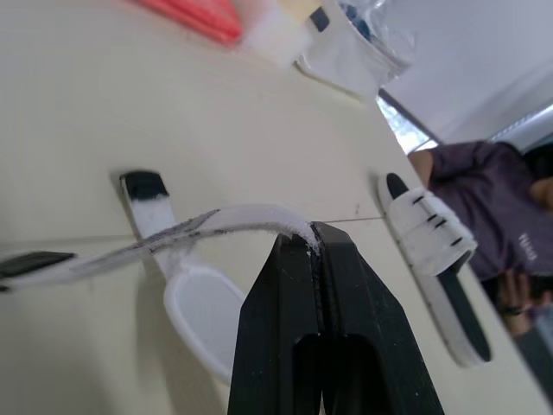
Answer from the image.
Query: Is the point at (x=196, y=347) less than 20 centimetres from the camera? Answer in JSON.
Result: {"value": true}
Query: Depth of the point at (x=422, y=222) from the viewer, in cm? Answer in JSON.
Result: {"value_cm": 41.1}
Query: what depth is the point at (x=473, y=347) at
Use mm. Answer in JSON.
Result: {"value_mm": 378}
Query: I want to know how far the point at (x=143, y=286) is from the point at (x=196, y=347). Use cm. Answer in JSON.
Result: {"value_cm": 4.3}
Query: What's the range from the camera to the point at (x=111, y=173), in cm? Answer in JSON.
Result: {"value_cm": 19.7}
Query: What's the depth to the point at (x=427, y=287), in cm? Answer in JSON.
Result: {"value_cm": 39.8}
